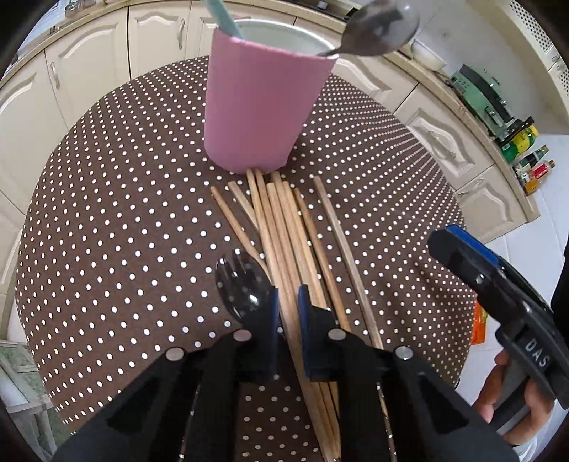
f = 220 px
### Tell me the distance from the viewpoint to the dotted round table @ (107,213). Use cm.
12.0 centimeters

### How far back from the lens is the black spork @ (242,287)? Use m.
0.130 meters

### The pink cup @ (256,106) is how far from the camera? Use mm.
112 millimeters

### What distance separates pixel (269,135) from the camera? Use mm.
137 millimeters

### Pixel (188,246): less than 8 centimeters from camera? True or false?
False

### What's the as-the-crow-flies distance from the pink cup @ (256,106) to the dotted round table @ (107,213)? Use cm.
12.8 centimeters

